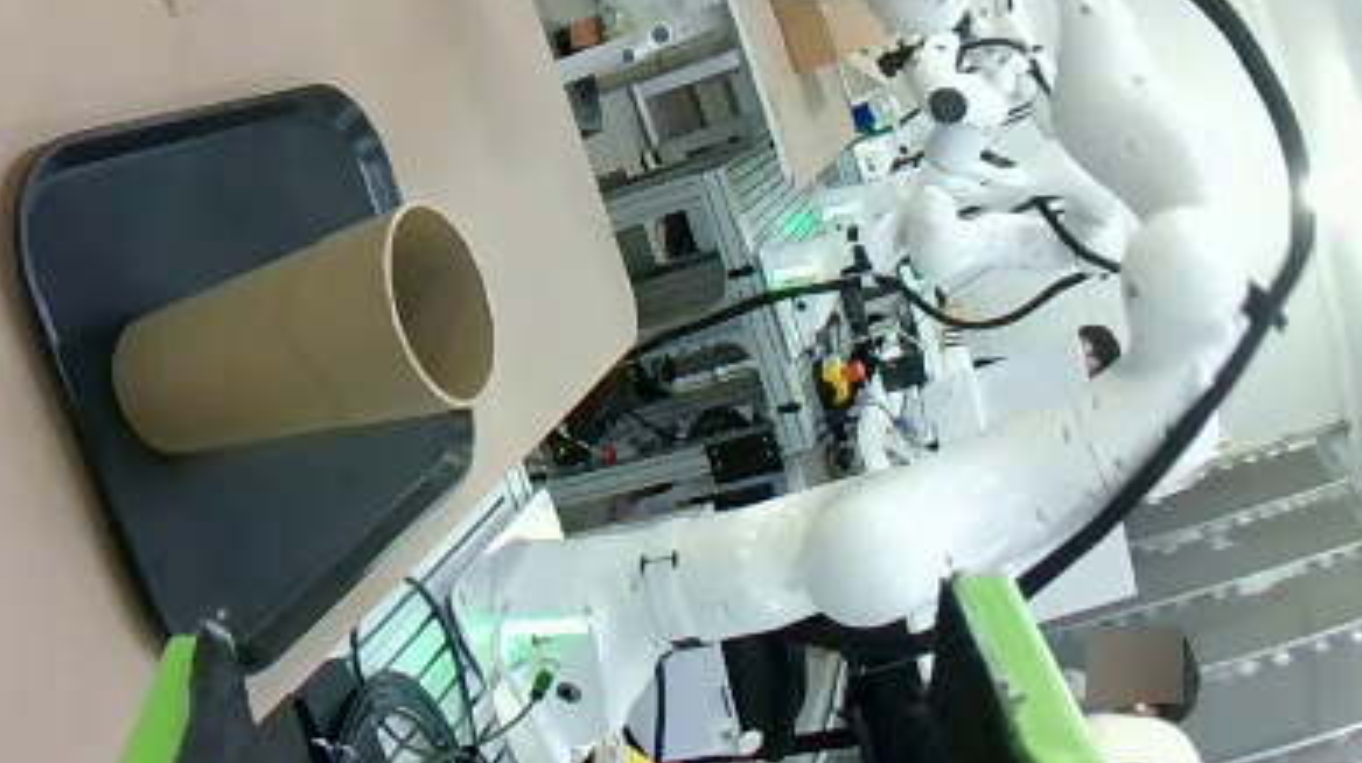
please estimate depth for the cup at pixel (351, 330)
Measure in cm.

Roughly 48.9cm

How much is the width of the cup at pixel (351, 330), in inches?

Roughly 2.8in

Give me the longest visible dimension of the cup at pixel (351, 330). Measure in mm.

Roughly 172mm

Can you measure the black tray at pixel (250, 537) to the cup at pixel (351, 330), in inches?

Roughly 7.1in

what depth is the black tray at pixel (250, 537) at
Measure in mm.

Roughly 613mm

